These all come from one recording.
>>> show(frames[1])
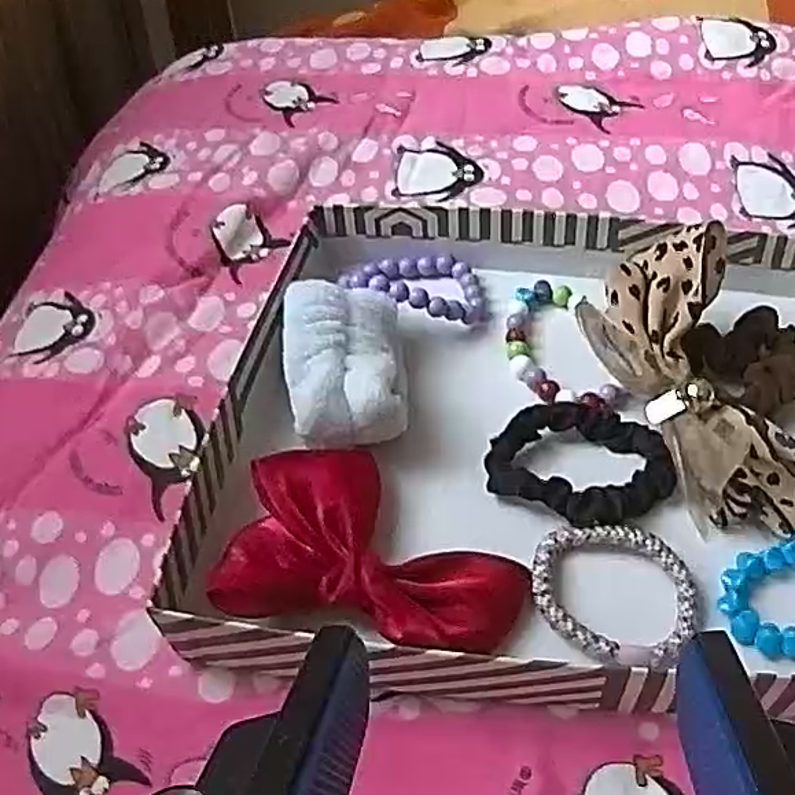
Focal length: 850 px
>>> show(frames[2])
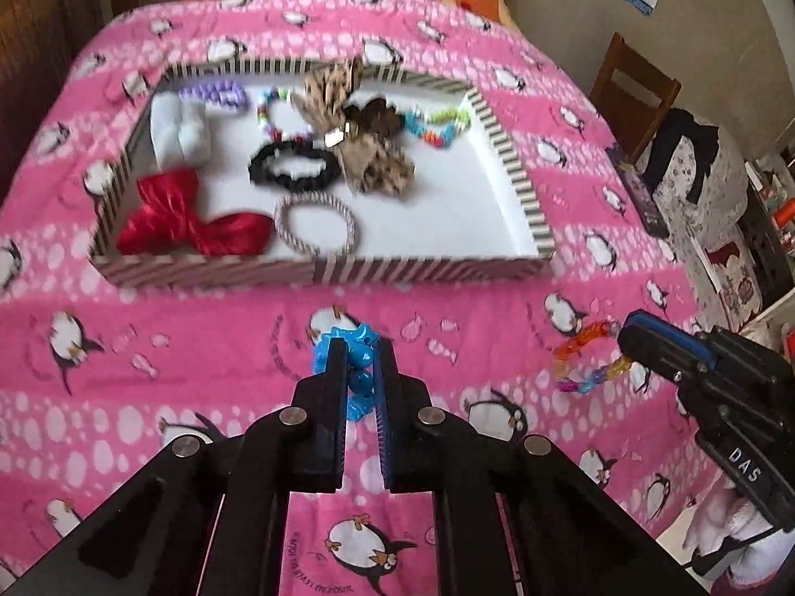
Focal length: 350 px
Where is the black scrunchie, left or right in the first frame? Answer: right
